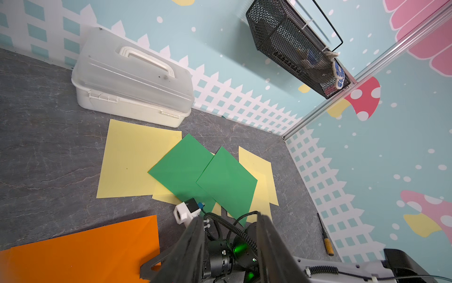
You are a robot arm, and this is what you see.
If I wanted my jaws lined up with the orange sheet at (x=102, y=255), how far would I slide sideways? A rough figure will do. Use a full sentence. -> Lining my fingers up with the orange sheet at (x=102, y=255) takes a sideways move of 8in to the left.
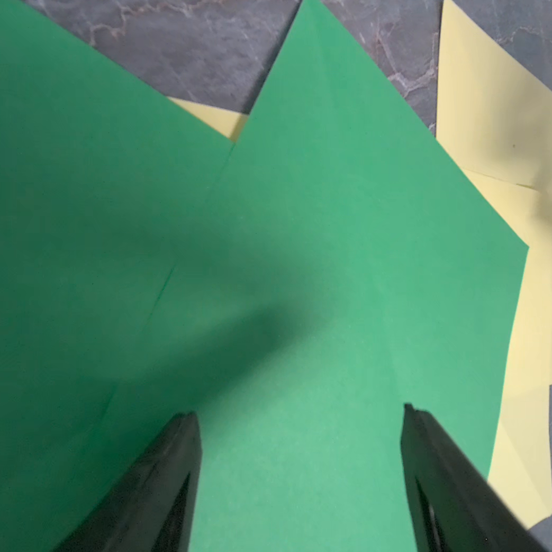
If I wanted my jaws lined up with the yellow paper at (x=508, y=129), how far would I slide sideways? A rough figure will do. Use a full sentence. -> Lining my fingers up with the yellow paper at (x=508, y=129) takes a sideways move of 5in to the right.
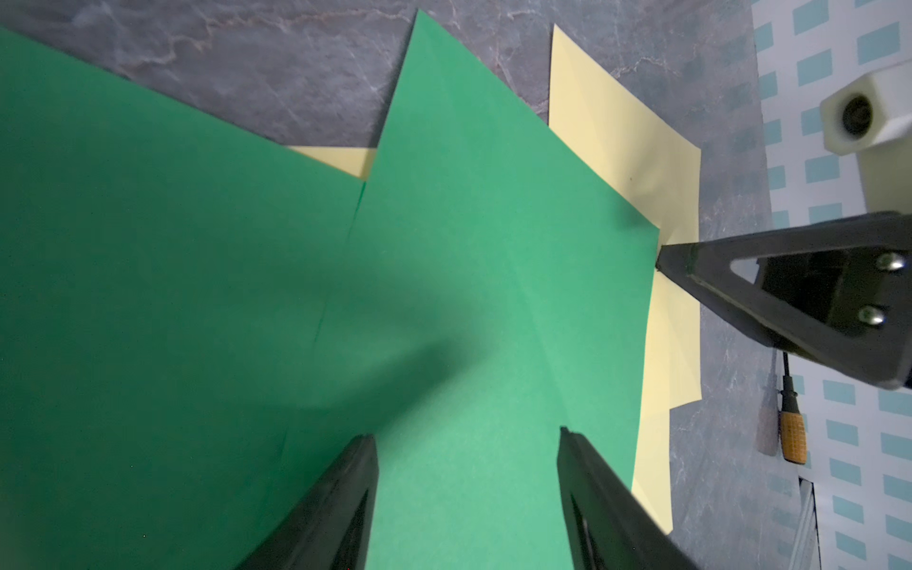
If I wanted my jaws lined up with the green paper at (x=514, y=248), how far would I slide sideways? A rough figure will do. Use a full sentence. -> Lining my fingers up with the green paper at (x=514, y=248) takes a sideways move of 1in to the right.
